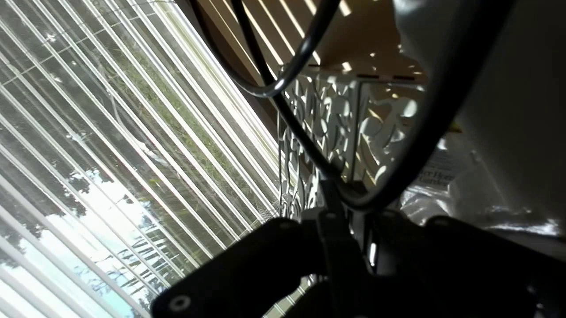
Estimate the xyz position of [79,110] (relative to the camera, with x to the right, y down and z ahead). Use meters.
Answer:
(-0.249, -0.061, 0.394)

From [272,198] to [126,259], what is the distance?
21.1 centimetres

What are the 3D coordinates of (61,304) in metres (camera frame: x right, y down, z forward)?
(-0.280, 0.180, 0.407)

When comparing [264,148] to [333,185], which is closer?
[333,185]

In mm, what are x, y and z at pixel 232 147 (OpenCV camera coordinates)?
(-74, -19, 456)

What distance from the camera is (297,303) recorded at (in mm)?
87

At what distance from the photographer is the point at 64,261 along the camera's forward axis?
0.401 metres

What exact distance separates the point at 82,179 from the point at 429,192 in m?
0.390

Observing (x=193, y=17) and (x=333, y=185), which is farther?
(x=193, y=17)

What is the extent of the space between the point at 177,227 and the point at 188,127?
0.137 metres

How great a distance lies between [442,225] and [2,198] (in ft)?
1.533

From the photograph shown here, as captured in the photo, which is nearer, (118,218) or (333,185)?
(333,185)

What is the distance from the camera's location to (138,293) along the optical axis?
437mm

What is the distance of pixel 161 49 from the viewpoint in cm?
41.7

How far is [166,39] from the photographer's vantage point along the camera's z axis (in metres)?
0.418

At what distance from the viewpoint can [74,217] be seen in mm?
401

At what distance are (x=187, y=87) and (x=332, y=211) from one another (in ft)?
1.166

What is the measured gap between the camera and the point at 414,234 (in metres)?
0.107

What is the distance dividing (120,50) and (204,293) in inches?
15.97

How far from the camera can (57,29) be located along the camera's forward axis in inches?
15.11

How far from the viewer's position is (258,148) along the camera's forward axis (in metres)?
0.469
